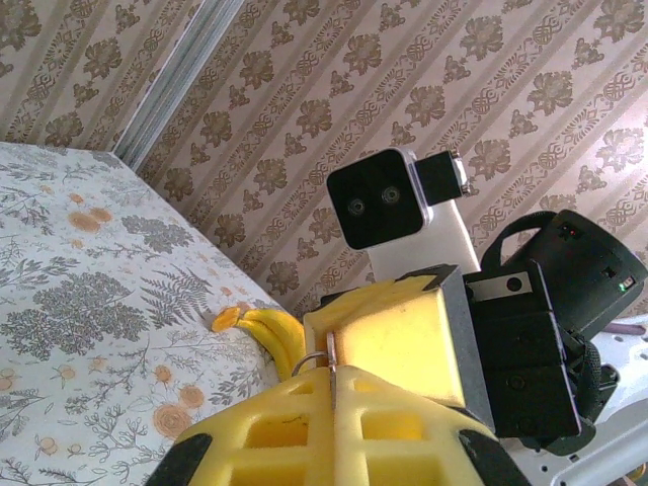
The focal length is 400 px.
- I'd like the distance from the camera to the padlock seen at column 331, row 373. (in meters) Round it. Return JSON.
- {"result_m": 0.09}
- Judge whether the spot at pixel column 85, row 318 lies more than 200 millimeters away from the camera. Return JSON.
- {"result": true}
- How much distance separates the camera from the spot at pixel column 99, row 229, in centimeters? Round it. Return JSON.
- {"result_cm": 54}
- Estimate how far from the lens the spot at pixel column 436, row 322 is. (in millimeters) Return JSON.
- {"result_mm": 113}
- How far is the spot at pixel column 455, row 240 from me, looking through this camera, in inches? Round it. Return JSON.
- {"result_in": 8}
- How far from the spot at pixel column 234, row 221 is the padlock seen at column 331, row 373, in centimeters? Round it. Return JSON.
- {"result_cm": 72}
